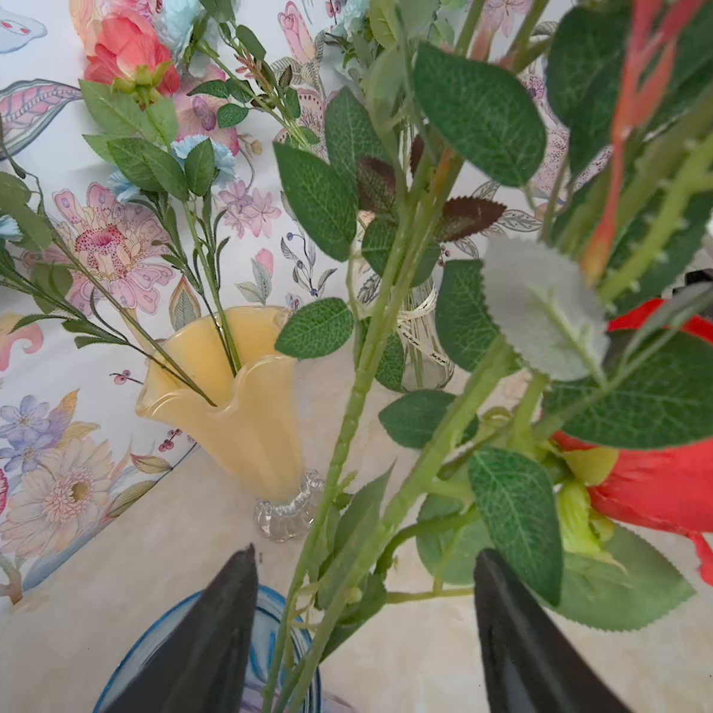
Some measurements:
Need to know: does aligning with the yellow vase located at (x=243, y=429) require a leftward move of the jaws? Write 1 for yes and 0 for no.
1
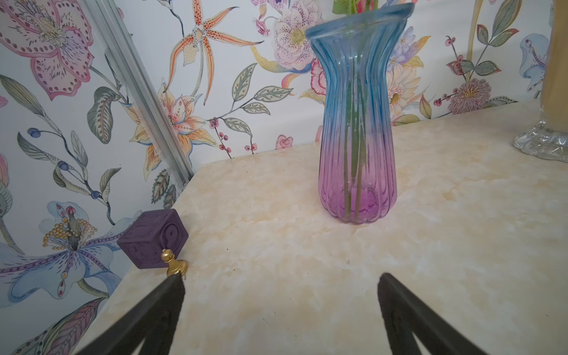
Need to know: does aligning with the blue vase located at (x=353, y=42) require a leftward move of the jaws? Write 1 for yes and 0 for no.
0
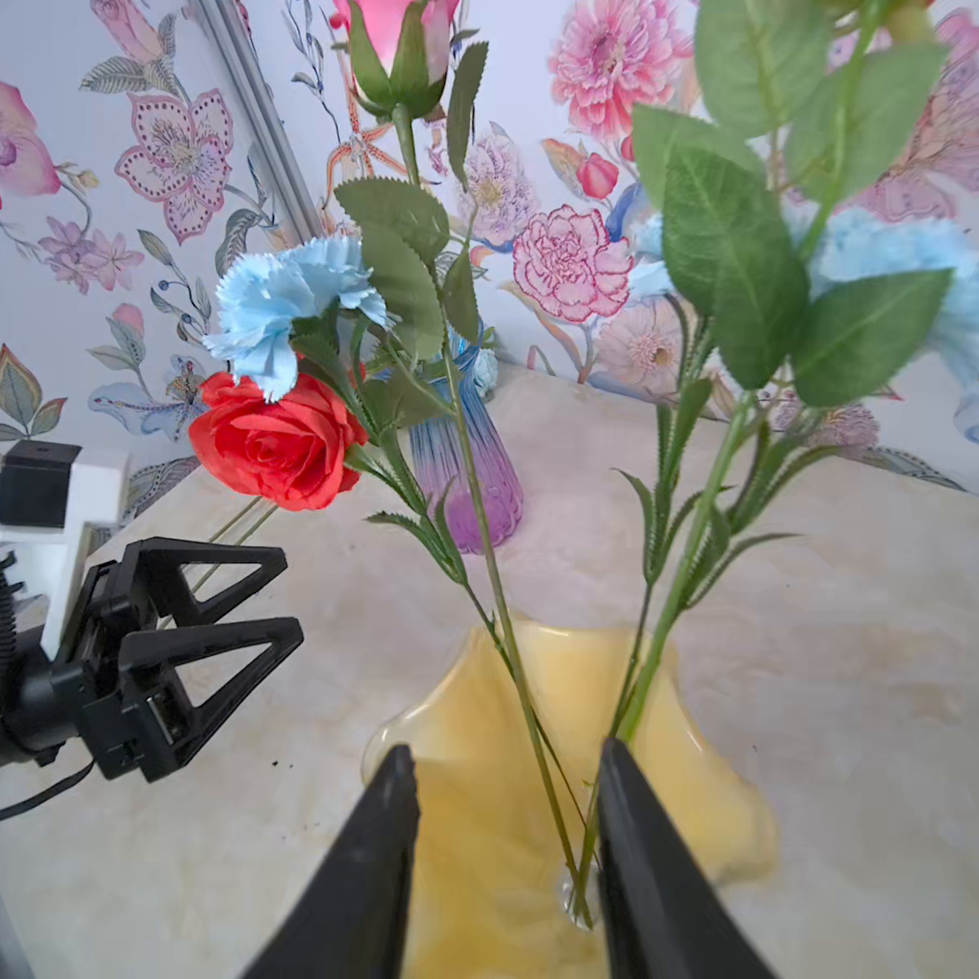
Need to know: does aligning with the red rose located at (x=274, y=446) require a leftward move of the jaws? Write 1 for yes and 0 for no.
1
